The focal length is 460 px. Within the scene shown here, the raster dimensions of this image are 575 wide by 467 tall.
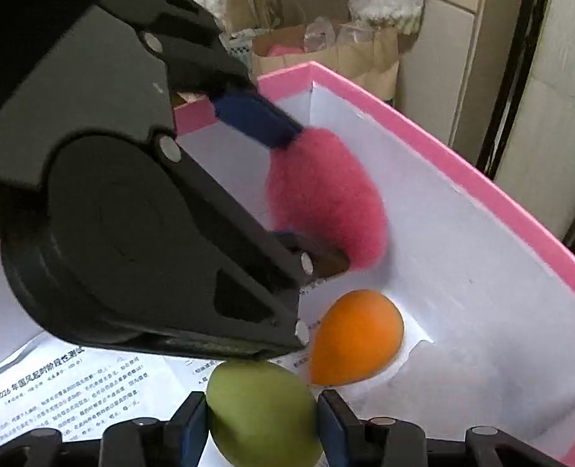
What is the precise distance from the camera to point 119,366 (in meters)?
0.234

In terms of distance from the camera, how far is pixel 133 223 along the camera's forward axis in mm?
87

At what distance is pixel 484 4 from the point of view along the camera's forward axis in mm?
851

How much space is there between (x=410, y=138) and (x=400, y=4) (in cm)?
89.4

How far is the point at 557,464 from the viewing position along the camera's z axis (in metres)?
0.068

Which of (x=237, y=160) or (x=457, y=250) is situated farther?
(x=237, y=160)

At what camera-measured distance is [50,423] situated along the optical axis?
209 millimetres

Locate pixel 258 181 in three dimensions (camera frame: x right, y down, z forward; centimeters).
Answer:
(-1.6, -3.0, 26.1)

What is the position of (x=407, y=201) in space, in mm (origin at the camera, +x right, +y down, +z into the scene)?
(57, -16, 216)

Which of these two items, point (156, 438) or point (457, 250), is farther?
point (457, 250)

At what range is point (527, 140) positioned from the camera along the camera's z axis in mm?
851

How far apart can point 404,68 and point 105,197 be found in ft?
3.837

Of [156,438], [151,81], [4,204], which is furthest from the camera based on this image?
[151,81]

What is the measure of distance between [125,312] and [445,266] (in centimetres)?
16.7

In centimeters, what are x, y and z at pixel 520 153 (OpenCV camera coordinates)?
(48.8, -18.1, 88.1)

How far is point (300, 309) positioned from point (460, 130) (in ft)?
3.341

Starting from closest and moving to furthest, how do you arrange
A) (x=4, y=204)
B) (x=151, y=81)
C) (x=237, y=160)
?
(x=4, y=204) → (x=151, y=81) → (x=237, y=160)

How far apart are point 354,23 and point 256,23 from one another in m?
0.398

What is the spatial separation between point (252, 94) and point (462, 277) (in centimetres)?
12.1

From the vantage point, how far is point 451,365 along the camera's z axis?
0.715ft

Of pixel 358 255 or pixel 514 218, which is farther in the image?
pixel 358 255

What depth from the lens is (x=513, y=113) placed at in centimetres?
85.1

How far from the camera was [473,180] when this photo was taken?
0.178 m
